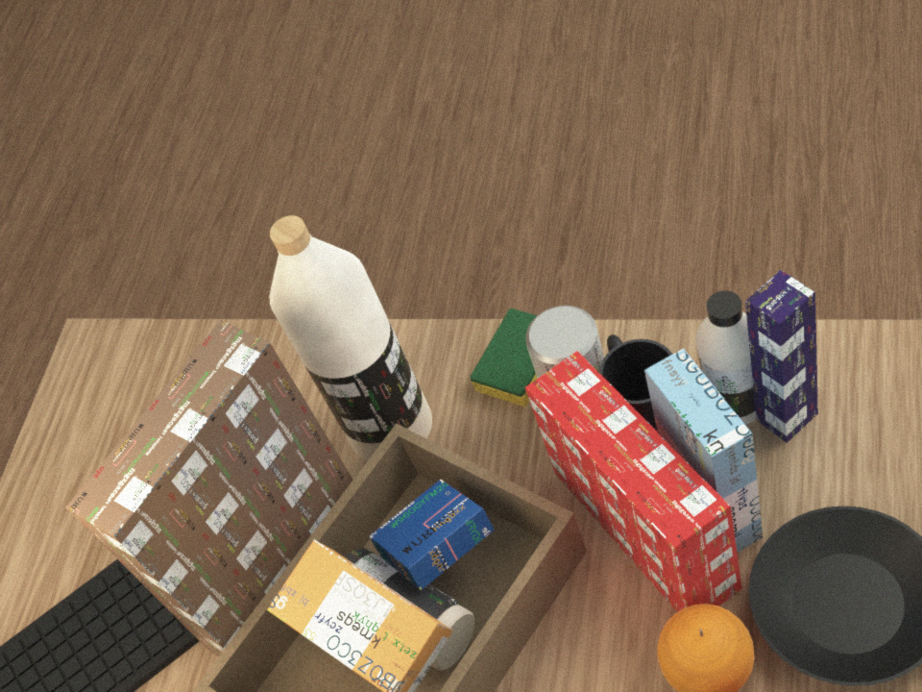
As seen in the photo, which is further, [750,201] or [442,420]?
[750,201]

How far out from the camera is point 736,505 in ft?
3.530

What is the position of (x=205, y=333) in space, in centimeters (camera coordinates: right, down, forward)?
(-28.6, -1.4, 144.0)

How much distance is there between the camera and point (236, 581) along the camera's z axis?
3.627 feet

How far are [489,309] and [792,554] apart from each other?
1298 mm

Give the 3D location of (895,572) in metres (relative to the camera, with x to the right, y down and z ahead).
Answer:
(0.368, 0.192, 1.093)

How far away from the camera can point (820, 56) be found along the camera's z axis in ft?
8.339

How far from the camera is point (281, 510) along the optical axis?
3.690 ft

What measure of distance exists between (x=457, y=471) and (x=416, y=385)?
0.358 ft

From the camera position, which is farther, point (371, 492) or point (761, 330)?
point (371, 492)

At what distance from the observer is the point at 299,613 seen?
1.050 metres

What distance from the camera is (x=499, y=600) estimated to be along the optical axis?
1166 mm

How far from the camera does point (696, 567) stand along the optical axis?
103.8cm

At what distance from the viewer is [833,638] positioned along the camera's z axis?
3.525ft

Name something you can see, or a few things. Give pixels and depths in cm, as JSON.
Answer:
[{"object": "box", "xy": [784, 355], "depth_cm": 108.2}]

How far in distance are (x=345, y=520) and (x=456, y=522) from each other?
120 millimetres

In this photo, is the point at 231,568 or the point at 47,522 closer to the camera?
the point at 231,568

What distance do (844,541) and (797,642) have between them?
0.102m
